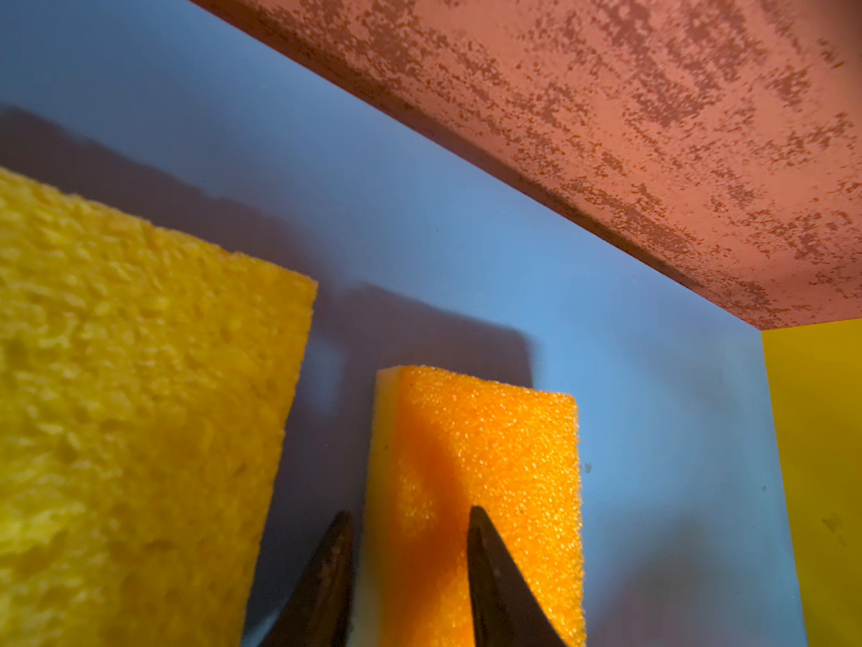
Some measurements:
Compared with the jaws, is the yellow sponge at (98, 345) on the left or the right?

Left.

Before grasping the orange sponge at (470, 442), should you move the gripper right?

Yep.

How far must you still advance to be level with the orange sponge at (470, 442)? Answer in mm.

About 13 millimetres.

